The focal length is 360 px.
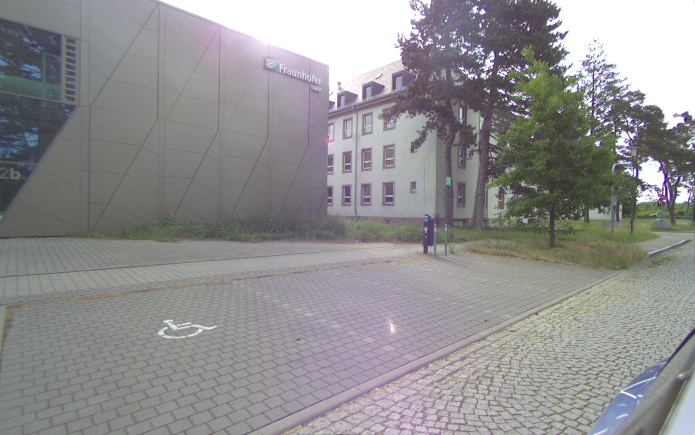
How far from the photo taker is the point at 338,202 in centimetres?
3943

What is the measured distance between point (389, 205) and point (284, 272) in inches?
1034

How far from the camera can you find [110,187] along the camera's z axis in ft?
48.1

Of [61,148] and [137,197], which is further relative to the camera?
[137,197]

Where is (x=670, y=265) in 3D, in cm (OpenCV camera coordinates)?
(1023, 156, 1122)

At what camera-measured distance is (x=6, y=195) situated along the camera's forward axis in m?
12.6

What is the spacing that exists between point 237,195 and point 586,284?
49.5 ft

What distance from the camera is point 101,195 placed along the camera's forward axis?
14435 mm

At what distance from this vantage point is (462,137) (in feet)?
69.9

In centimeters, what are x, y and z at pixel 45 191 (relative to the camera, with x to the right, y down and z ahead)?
(-1096, -76, 1326)

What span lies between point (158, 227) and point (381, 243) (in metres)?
9.28

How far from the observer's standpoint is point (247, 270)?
27.5 feet

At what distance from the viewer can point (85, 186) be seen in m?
14.0

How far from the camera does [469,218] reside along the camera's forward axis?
33.9m

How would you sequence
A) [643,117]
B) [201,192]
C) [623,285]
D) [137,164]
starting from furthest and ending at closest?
[643,117] → [201,192] → [137,164] → [623,285]

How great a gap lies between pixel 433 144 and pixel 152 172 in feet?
72.4

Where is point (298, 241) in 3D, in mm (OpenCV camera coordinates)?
(-1826, 1111, 14813)

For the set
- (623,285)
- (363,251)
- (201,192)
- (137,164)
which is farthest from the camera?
(201,192)

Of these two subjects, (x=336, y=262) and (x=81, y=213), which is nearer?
(x=336, y=262)

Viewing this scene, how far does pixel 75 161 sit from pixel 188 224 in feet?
15.4

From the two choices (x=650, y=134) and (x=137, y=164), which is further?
(x=650, y=134)

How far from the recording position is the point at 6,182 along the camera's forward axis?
41.3ft

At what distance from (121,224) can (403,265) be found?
36.6ft
